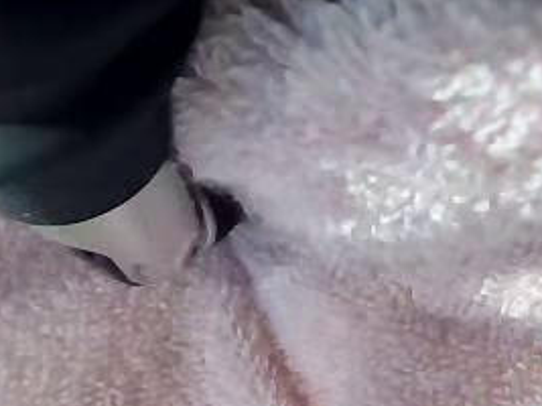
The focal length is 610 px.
Depth to point (360, 297), please. Measure in centimeters. Return JSON.
Answer:
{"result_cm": 9.1}
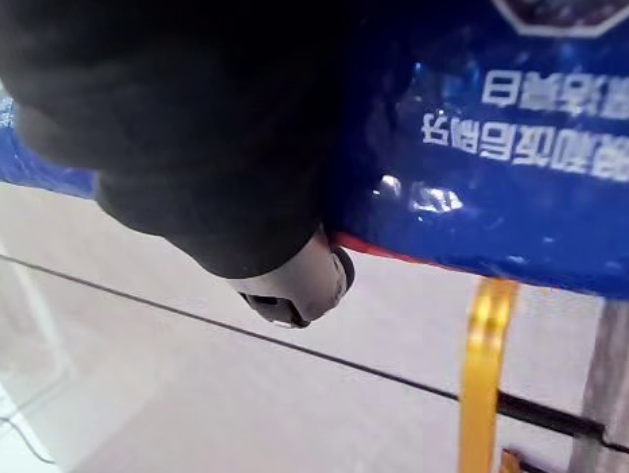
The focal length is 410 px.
Depth to point (245, 320), please. Measure in centimeters. Return JSON.
Answer:
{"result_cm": 43.6}
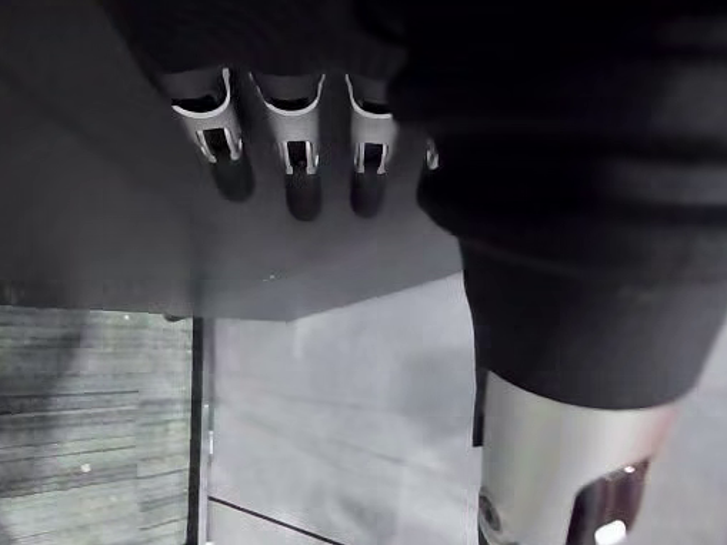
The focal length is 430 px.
Depth to point (557, 358), please. Measure in centimeters. Return JSON.
Answer:
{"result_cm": 7.2}
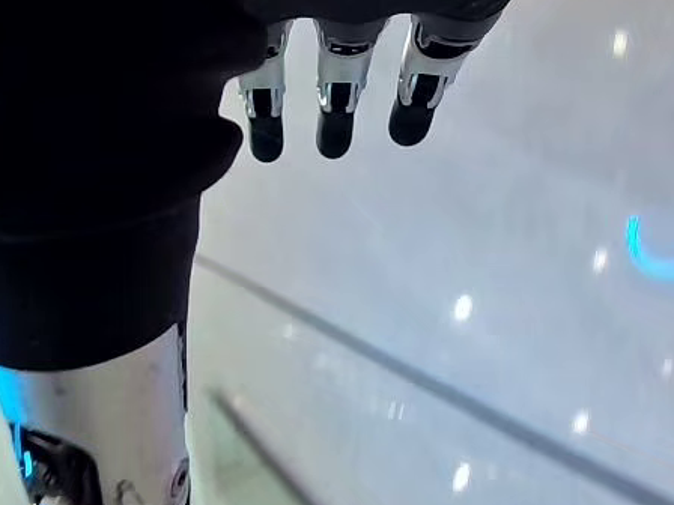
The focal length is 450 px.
Depth to point (190, 205), please. Measure in centimeters. Return JSON.
Answer:
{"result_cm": 5.6}
